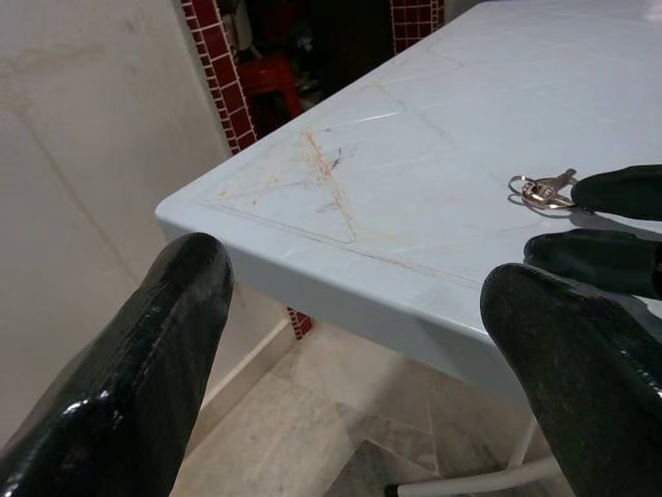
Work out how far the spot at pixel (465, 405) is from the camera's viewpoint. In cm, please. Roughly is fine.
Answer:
It's 90 cm away.
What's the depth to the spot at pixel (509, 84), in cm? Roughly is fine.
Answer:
Depth: 44 cm.
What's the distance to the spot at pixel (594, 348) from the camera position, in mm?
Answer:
Estimated at 66 mm.
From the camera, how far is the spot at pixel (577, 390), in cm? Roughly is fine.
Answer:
Its depth is about 7 cm.
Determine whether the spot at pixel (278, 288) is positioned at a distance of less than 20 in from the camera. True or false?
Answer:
True.
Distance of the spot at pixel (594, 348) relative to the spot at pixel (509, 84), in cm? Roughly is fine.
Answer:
Estimated: 44 cm.
